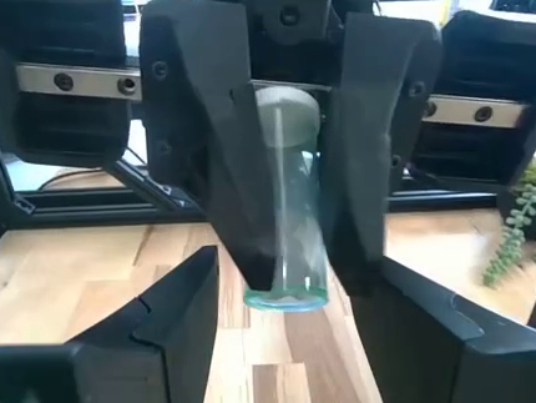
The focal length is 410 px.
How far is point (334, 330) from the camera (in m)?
0.367
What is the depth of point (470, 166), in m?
0.141
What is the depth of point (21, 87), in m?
0.128
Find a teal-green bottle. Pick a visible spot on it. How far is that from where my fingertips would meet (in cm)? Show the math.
Where the fingertips would meet: pixel (289, 260), depth ≈ 10.9 cm
Teal-green bottle: pixel (289, 203), depth ≈ 10.3 cm
Ahead = object depth - fingertip depth = 10.3 - 10.9 = -0.6 cm
Right of the fingertips ≈ -0.1 cm
Down from the fingertips ≈ -1.5 cm
Straight-line distance = √(ahead² + right² + down²) = √((-0.6)² + (-0.1)² + (-1.5)²) = 1.6 cm
